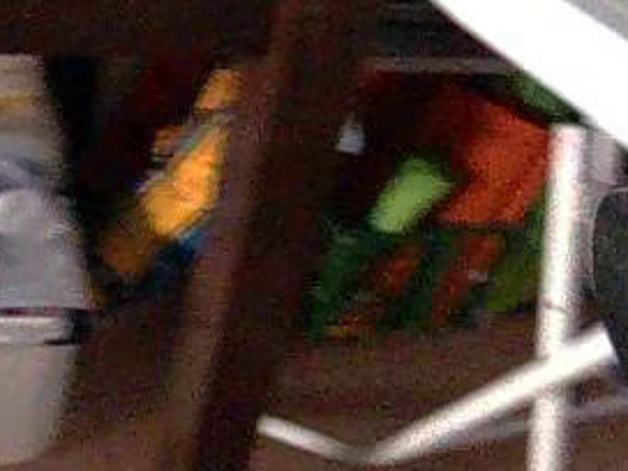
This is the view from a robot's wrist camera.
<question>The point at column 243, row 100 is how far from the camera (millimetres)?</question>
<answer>596 mm, roughly.</answer>
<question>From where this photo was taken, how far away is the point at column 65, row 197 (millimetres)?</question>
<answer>Somewhere near 1026 mm.</answer>
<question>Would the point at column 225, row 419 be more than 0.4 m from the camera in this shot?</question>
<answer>Yep</answer>
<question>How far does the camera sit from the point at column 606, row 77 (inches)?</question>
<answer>17.3 in.</answer>
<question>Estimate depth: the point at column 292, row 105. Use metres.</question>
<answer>About 0.581 m from the camera.</answer>
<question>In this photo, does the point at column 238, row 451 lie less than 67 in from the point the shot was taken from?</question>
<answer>Yep</answer>
